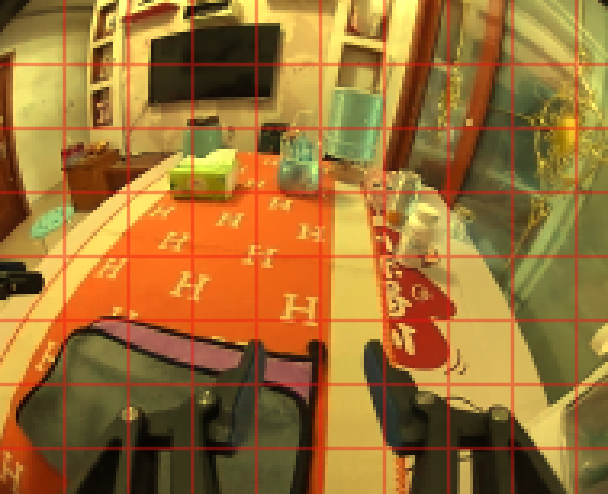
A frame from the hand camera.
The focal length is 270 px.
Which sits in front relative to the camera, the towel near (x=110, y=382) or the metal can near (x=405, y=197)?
The towel
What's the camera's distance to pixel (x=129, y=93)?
1.749 m
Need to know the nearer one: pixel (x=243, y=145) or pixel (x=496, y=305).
Pixel (x=496, y=305)
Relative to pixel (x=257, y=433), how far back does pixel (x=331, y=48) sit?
1.322 m
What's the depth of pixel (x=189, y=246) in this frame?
0.396 m
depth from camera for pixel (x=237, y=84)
1.718 m
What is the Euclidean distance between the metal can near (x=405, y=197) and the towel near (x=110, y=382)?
0.548 m
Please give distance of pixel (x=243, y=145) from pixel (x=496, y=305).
2.112 m
